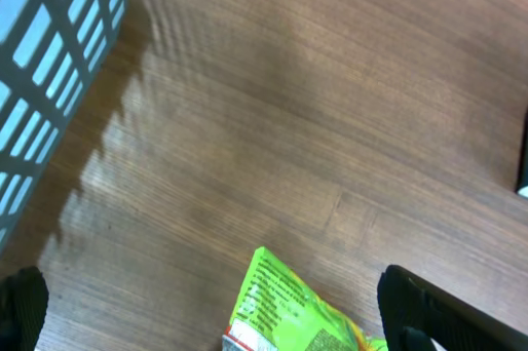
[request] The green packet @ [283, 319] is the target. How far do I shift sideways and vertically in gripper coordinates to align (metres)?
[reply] 0.05 metres to the right / 0.14 metres down
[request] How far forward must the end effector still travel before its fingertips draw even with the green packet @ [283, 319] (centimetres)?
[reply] 10 centimetres
